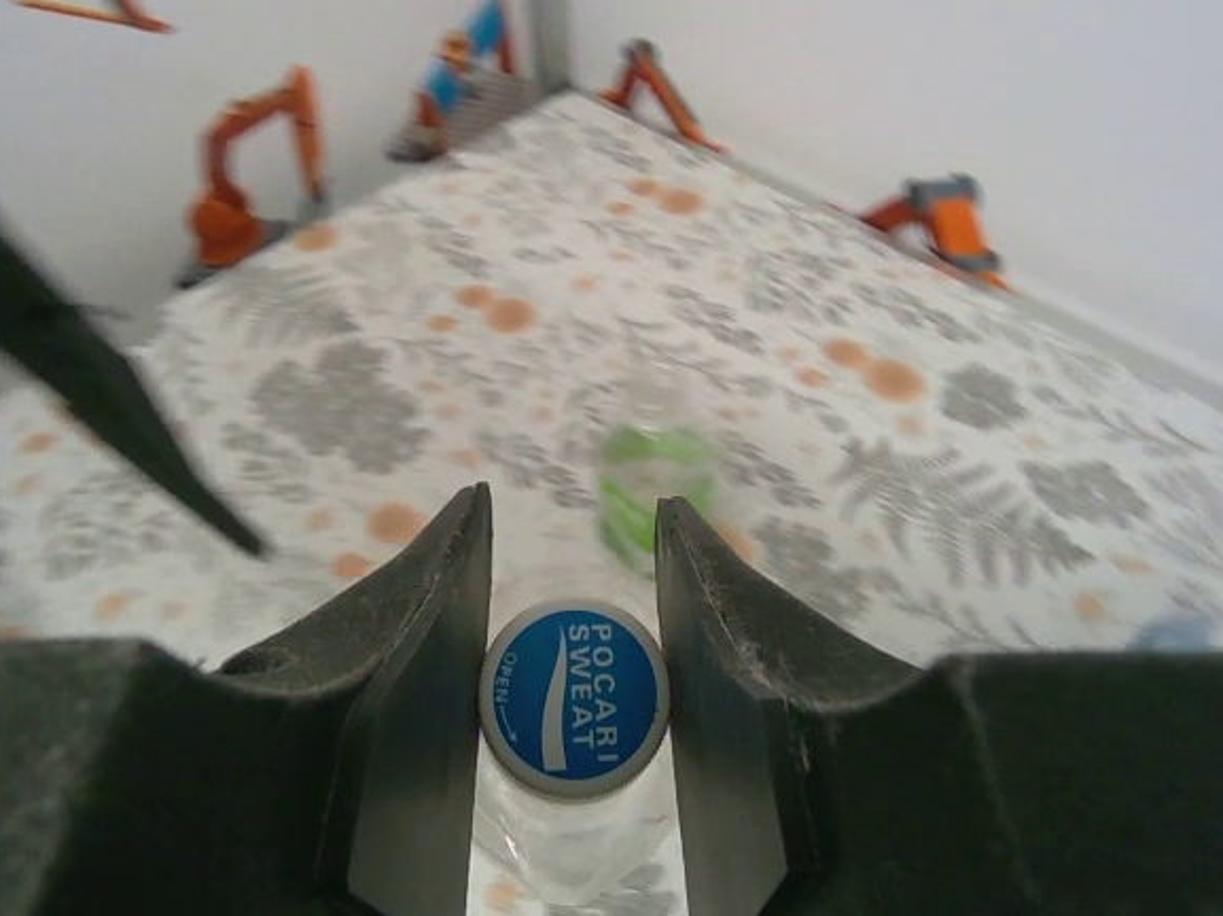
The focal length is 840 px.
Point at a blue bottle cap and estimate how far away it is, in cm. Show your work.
Position in the image: (575, 698)
Opposite edges: (573, 601), (573, 798)
Size in the image = 798 - 601 = 197 px
Physical size ≈ 2.8 cm
Depth = focal length · physical size / size in the image = 840 · 2.8 / 197 = 11.9 cm
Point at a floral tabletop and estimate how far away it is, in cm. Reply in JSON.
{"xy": [435, 323], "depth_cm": 66.5}
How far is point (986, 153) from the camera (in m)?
0.632
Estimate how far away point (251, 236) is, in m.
0.802
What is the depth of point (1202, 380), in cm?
59.3
